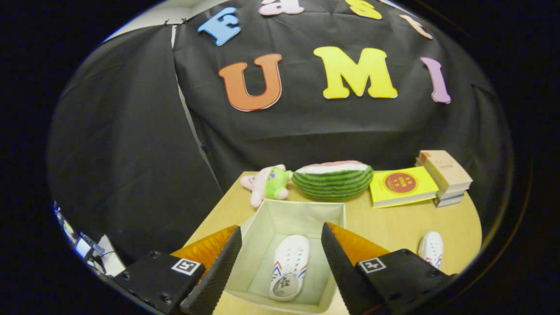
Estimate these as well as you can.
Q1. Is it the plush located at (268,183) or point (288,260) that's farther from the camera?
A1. plush located at (268,183)

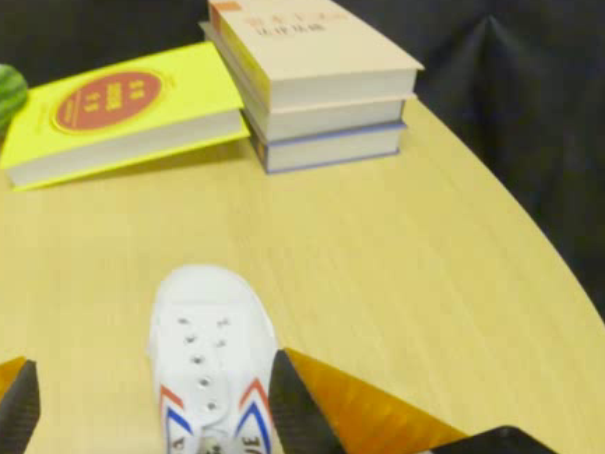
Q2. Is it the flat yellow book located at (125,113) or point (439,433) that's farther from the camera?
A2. flat yellow book located at (125,113)

